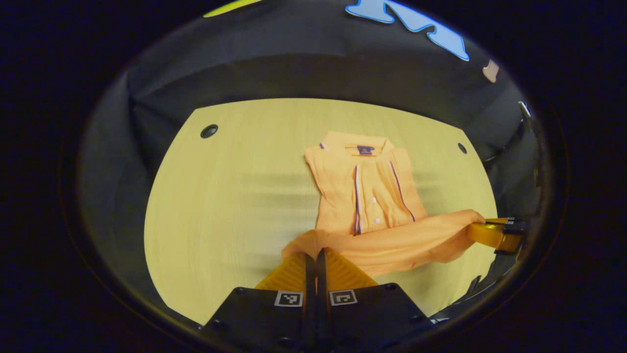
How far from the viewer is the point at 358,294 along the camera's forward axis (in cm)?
5.4

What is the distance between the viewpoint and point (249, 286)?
16.4cm

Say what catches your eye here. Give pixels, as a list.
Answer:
- wooden table [221, 205]
- orange shirt [365, 196]
- bottom hem [392, 242]
